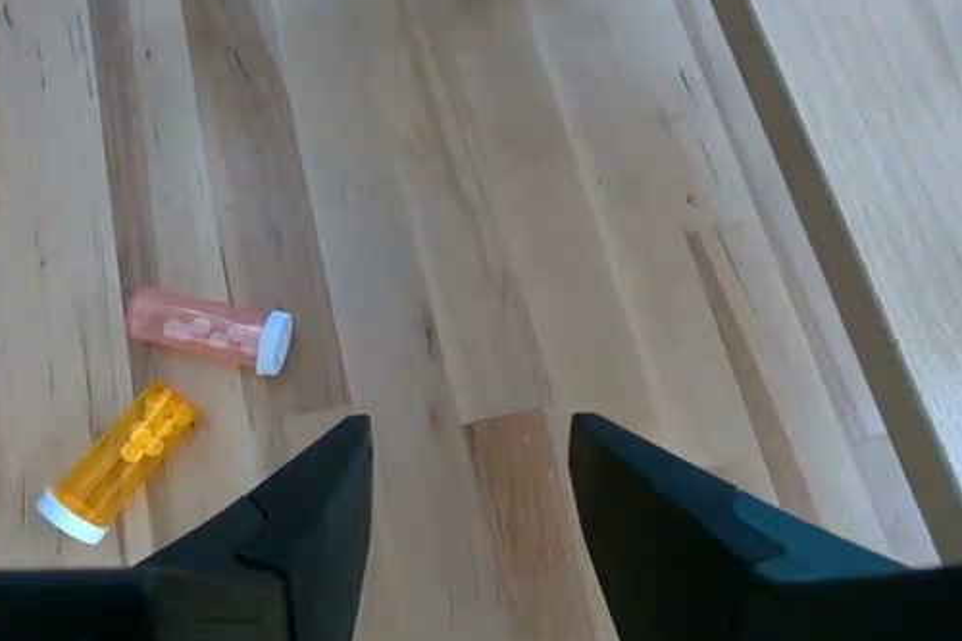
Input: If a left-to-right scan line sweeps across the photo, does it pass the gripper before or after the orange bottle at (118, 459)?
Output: after
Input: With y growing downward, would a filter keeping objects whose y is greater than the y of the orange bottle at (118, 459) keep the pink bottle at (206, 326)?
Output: no
